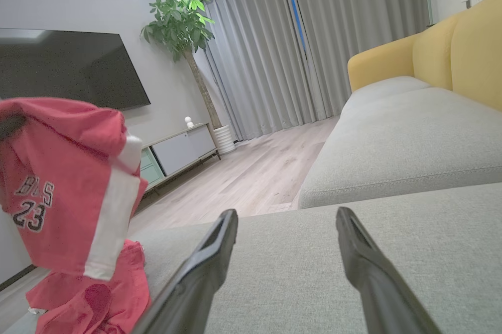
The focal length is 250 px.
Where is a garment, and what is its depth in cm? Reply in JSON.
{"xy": [69, 188], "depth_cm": 27.1}
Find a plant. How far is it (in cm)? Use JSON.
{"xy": [177, 31], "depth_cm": 275.0}
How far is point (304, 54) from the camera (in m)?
3.252
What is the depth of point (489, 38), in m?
0.752
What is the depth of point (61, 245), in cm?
26.3
